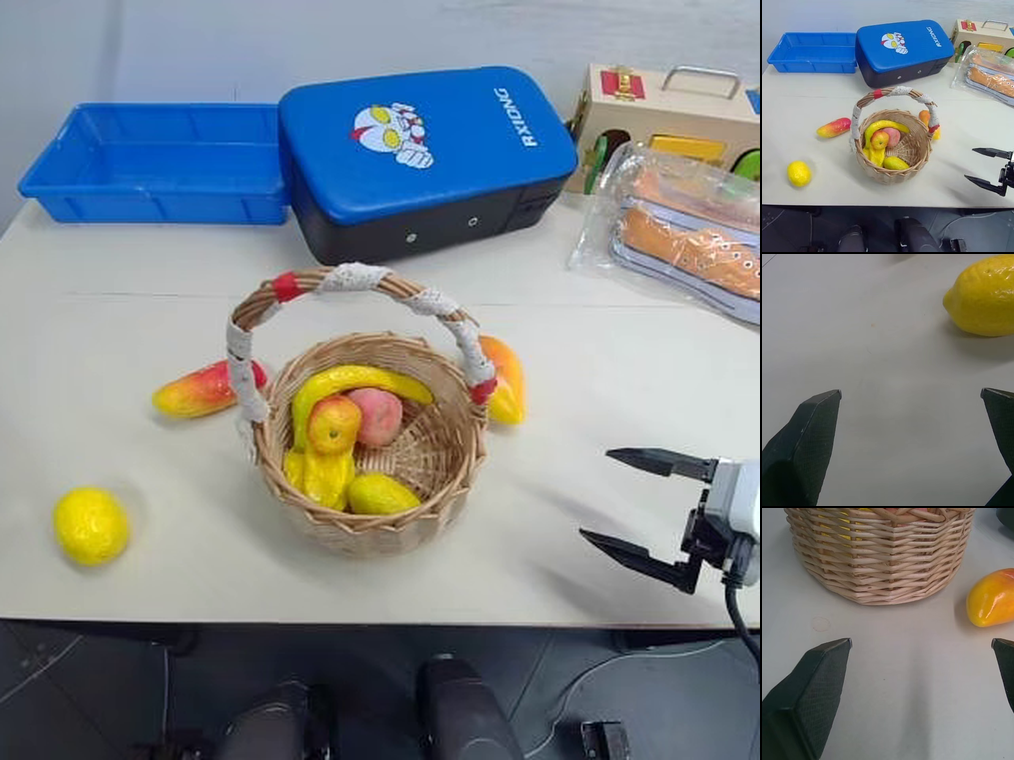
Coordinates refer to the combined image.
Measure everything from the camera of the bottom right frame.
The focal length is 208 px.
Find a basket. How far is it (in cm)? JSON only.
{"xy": [882, 555], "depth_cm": 17.2}
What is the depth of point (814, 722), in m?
0.06
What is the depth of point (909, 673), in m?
0.18
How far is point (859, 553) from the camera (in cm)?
17.0
